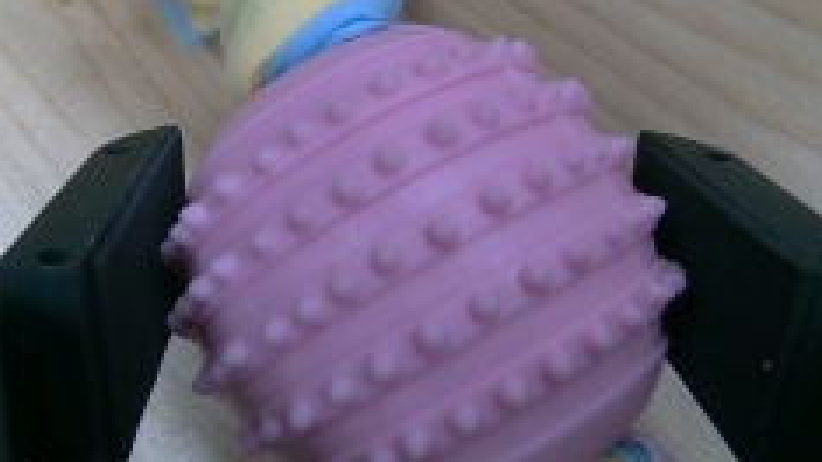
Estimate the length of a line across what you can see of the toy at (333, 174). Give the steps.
Real size ~ 4.3 cm
Endpoints: (166, 253), (539, 78)
Size in the image = sqrt((539 - 166)**2 + (253 - 78)**2) = 412 px
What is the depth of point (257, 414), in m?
0.071
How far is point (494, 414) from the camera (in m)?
0.065
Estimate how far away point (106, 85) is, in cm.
13.1
